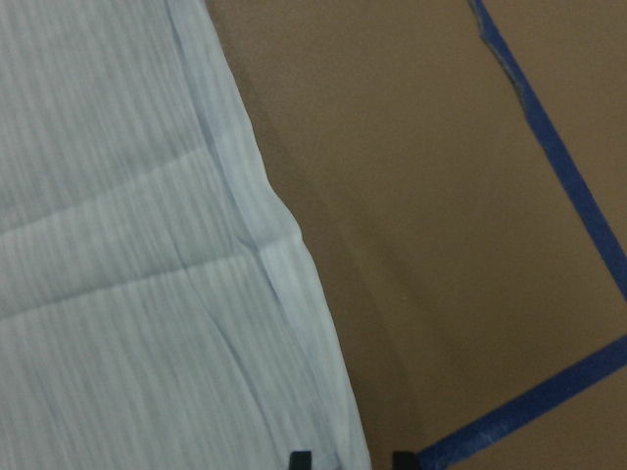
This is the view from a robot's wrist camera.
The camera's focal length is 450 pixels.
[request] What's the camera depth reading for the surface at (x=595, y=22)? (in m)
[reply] approx. 0.206 m
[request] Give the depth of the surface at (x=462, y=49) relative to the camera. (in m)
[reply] approx. 0.199 m
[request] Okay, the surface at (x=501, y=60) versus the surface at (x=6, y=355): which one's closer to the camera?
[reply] the surface at (x=6, y=355)
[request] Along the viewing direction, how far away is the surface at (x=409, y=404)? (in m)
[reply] approx. 0.167 m
